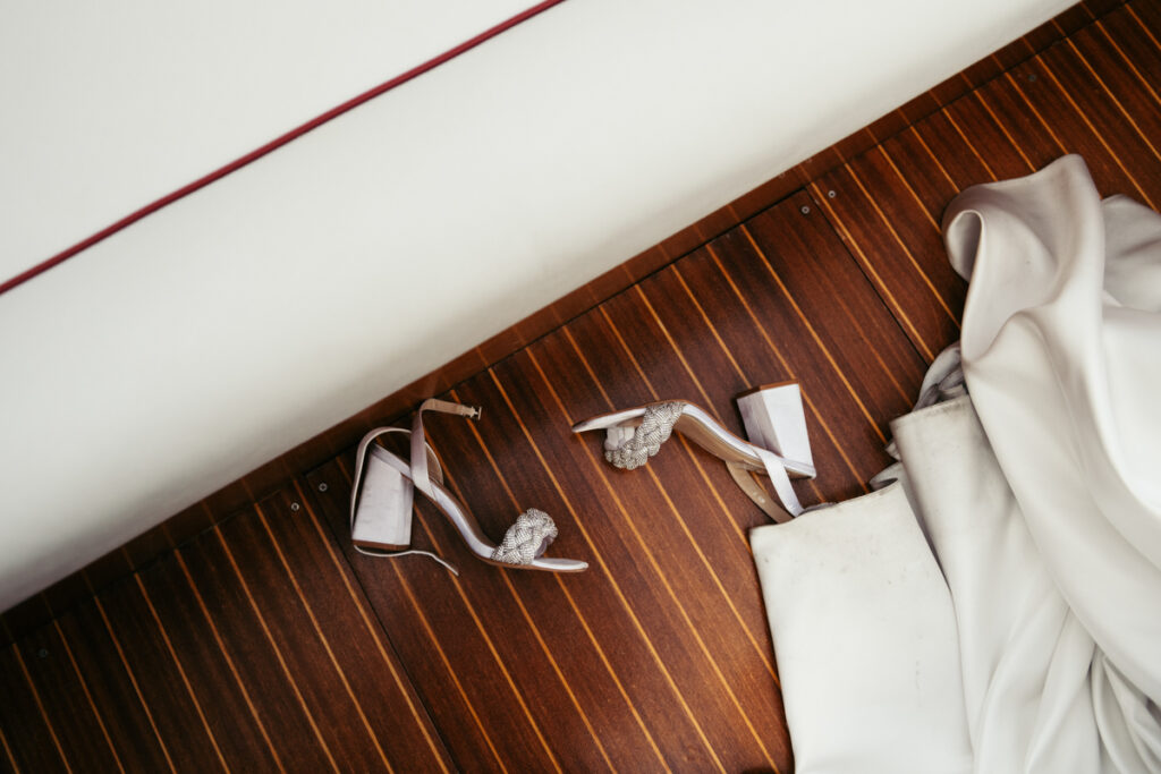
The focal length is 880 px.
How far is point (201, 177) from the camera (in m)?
0.479
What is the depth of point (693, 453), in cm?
85.0
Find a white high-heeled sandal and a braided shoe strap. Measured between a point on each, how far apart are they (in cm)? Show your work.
White high-heeled sandal: at (737, 453), depth ≈ 81.4 cm
Braided shoe strap: at (645, 436), depth ≈ 79.9 cm
Gap across the image ≈ 8.8 cm
Depth gap = 81.4 - 79.9 = 1.5 cm
Total distance = √(gap across the image² + depth gap²) = √(8.8² + 1.5²) = 8.9 cm
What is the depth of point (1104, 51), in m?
0.970
